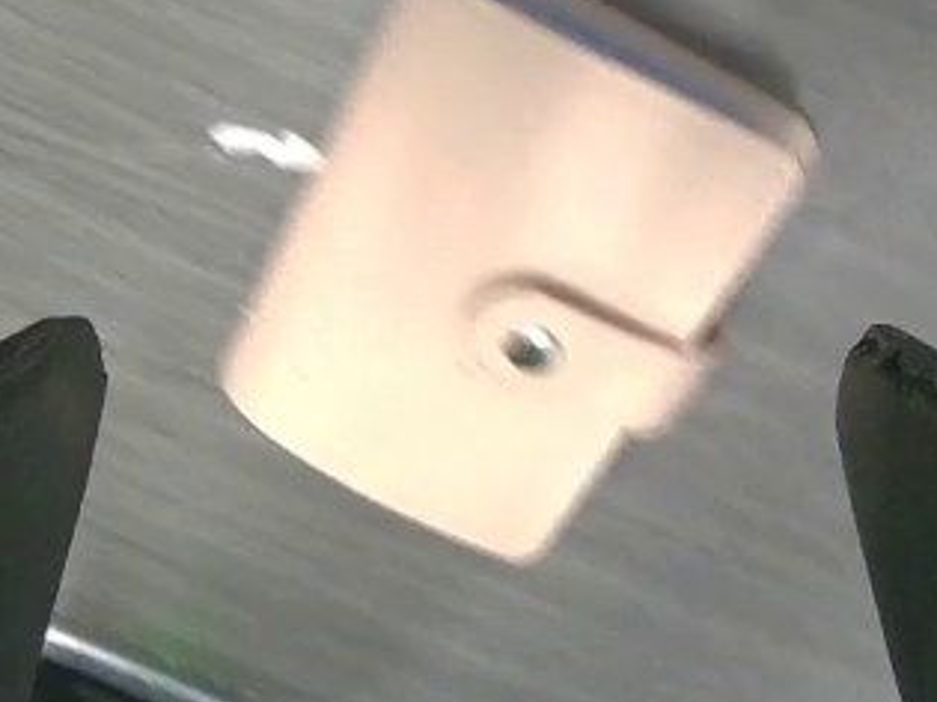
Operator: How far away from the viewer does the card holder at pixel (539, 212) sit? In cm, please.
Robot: 22.0 centimeters.
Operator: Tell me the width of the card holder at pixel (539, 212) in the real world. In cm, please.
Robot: The card holder at pixel (539, 212): about 7.7 centimeters.
